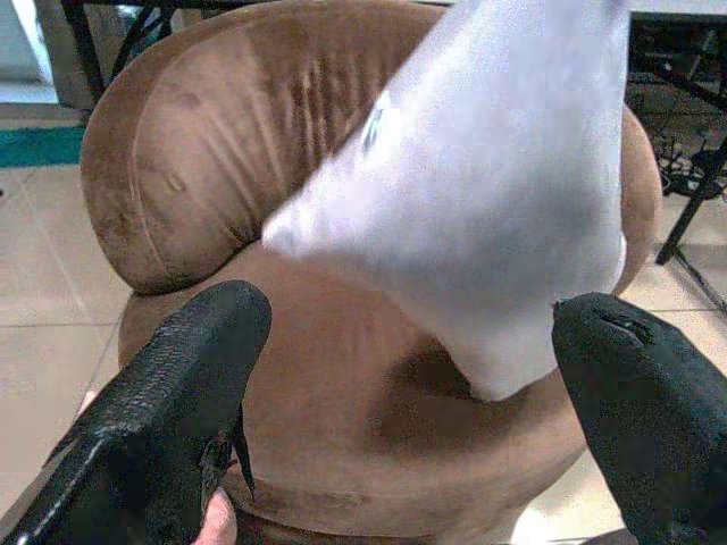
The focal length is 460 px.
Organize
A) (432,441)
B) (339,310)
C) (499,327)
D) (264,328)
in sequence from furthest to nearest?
1. (339,310)
2. (432,441)
3. (499,327)
4. (264,328)

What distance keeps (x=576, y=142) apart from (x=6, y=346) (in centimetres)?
128.2

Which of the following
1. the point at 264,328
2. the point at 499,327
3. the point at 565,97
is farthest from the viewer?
the point at 499,327

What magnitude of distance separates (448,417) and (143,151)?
52.9 cm

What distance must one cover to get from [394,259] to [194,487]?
0.238 meters

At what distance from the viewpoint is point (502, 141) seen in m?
0.274

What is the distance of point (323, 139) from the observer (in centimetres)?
80.9

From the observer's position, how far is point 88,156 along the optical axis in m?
0.620

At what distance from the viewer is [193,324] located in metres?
0.077

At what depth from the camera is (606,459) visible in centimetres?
8.4

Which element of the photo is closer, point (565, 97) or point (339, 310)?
point (565, 97)

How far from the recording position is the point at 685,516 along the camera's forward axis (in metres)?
0.063

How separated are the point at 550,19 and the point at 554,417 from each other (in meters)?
0.476

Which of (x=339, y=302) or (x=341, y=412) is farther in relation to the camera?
(x=339, y=302)

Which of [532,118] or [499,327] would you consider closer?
[532,118]

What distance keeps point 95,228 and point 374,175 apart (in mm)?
527

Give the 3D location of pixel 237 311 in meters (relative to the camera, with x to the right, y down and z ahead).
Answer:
(-0.024, 0.008, 0.087)

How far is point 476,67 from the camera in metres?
0.259

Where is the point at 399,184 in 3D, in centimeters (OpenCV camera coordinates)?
(1.8, -5.0, 26.6)

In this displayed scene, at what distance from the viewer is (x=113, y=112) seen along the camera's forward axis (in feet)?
2.080

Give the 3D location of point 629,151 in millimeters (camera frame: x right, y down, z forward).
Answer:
(384, -176, 675)

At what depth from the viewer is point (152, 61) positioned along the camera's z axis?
0.683 meters

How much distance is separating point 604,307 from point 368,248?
0.205 m
